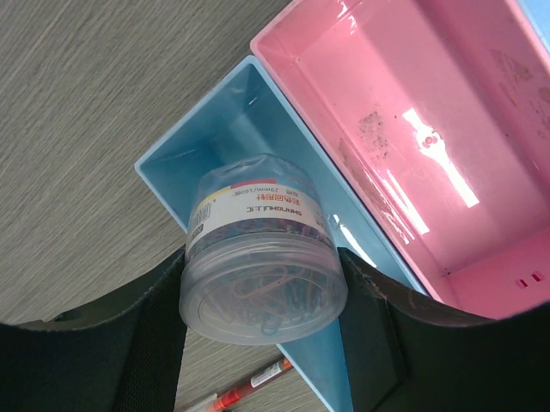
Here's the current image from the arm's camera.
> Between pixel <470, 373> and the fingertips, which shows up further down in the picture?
pixel <470, 373>
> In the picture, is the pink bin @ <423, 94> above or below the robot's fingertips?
above
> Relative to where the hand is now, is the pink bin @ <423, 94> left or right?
right
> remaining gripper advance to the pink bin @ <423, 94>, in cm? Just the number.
7.7
